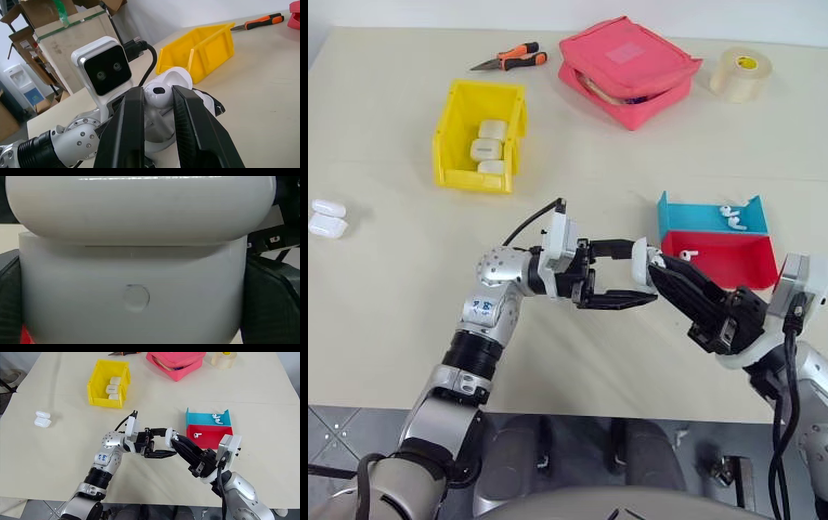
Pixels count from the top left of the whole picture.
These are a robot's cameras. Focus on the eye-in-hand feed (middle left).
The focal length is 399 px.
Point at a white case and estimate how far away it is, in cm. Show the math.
Pixel: (135, 296)
Endpoints: (19, 247), (245, 248)
Span in the image = √((245 − 19)² + (248 − 247)²) = 226 px
Physical span ≈ 5.0 cm
Depth = focal length × physical span / span in the image = 399 × 5.0 / 226 = 8.8 cm
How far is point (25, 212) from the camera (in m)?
0.079
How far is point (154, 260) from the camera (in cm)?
8.3
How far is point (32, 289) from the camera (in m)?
0.088
